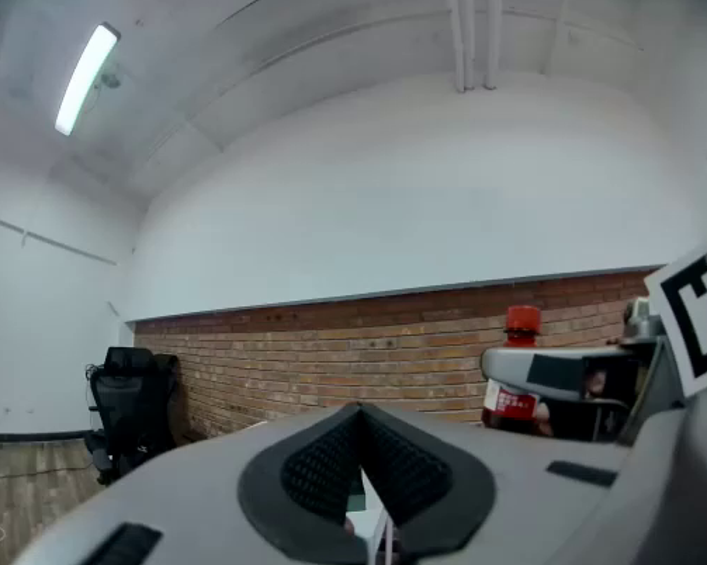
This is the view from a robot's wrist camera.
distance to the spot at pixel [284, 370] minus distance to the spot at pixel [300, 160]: -8.8 in
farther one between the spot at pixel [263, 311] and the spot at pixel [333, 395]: The spot at pixel [263, 311]
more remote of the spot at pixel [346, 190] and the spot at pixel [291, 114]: The spot at pixel [291, 114]
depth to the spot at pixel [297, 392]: 42.0 in
